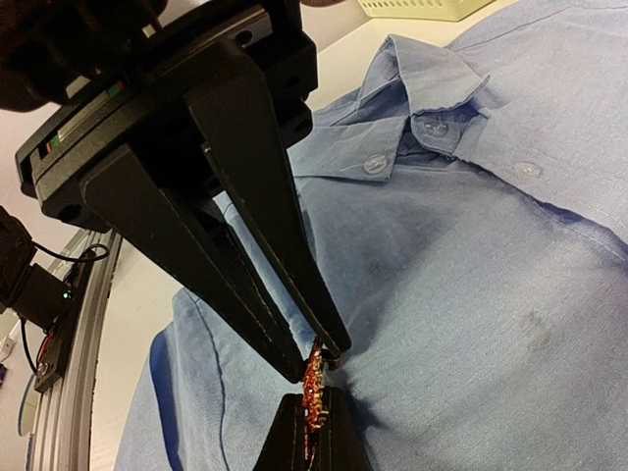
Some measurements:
Input: What's the z-distance of the spot at pixel 521,314 from the camera?
Output: 9.1 centimeters.
Input: Where along the depth axis is the spot at pixel 517,140, counting from the camera?
Output: 13.2 centimeters.
Input: So how far away from us is the spot at pixel 426,424 in this picture?
Output: 8.5 centimeters.
Input: delta depth the spot at pixel 498,117 vs the spot at pixel 279,176?
Output: 6.7 centimeters.
Input: Which is more close to camera, the spot at pixel 395,452 or the spot at pixel 502,258?
Output: The spot at pixel 395,452.
